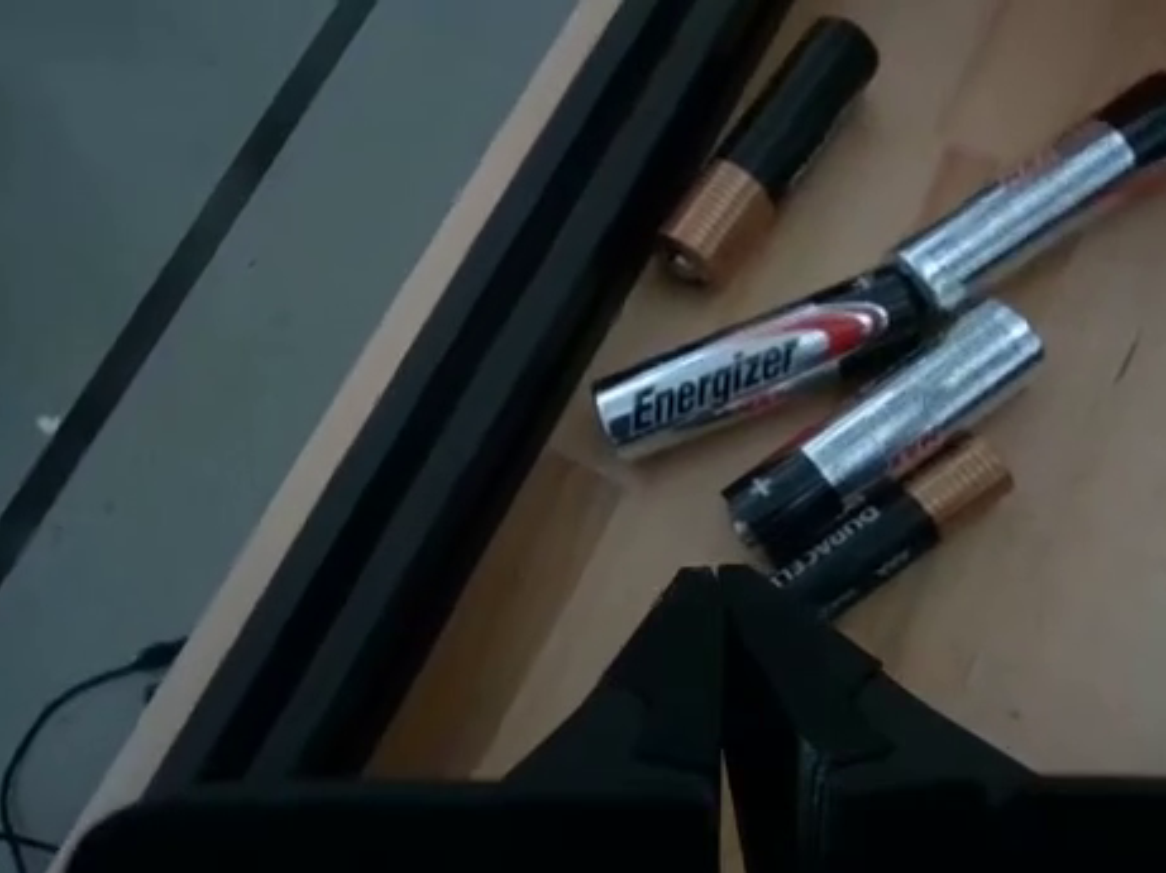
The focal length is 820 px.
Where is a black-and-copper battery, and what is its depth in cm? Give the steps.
Location: (719, 223)
Opposite edges: (734, 129), (800, 175)
Span in the image = √((800 - 734)² + (175 - 129)²) = 80 px
Actual span ≈ 1.3 cm
Distance from the camera = focal length × actual span / span in the image = 820 × 1.3 / 80 = 13.3 cm
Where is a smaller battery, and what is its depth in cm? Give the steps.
Location: (929, 403)
Opposite edges: (741, 535), (1031, 326)
Span in the image = √((1031 - 741)² + (535 - 326)²) = 357 px
Actual span ≈ 5.0 cm
Distance from the camera = focal length × actual span / span in the image = 820 × 5.0 / 357 = 11.5 cm
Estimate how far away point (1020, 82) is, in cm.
13.6
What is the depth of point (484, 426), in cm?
12.2
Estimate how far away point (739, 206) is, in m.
0.130
